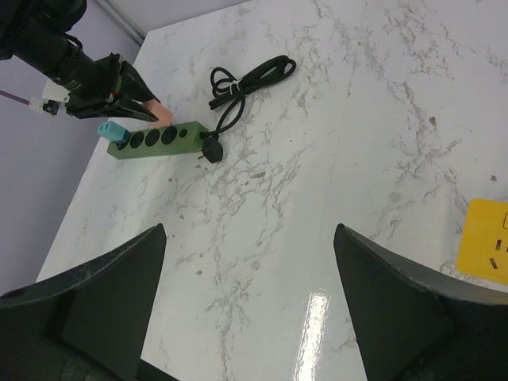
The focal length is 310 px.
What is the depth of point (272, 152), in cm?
47.3
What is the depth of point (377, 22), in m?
0.470
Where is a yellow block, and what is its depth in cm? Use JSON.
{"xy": [486, 250], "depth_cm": 22.8}
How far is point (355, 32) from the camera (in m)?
0.482
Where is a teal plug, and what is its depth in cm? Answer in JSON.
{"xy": [112, 131], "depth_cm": 59.1}
